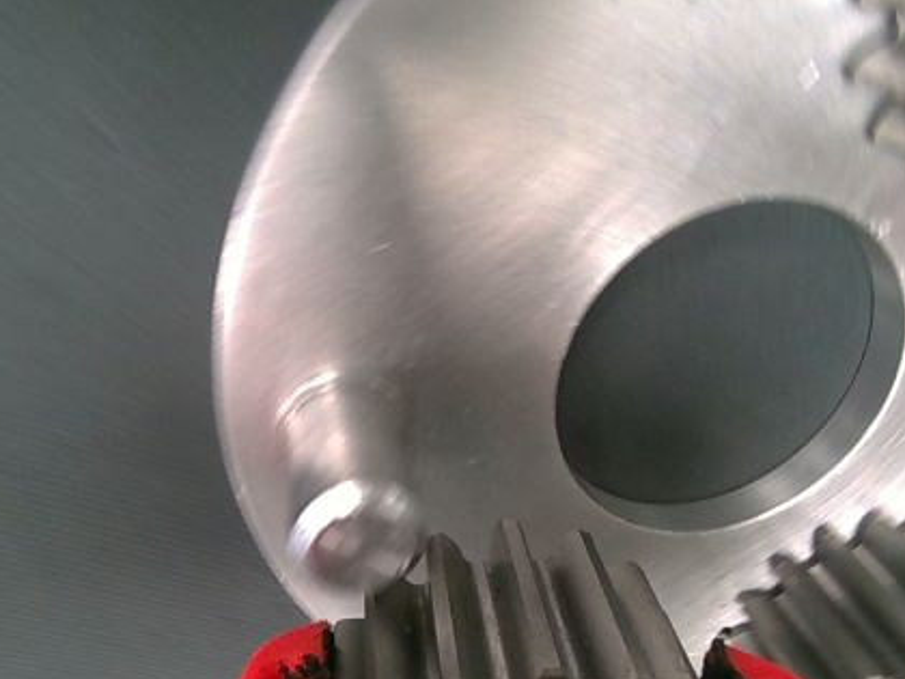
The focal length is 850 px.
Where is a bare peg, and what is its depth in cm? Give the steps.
Position in the image: (345, 533)
Edge pixels: (346, 379), (358, 590)
Apparent size = sqrt((358 - 346)^2 + (590 - 379)^2) = 211 px
Actual size: about 2.7 cm
Distance from the camera = focal length * actual size / apparent size = 850 * 2.7 / 211 = 10.9 cm
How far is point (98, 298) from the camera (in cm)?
10.4
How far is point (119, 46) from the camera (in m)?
0.090
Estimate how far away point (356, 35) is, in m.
0.092
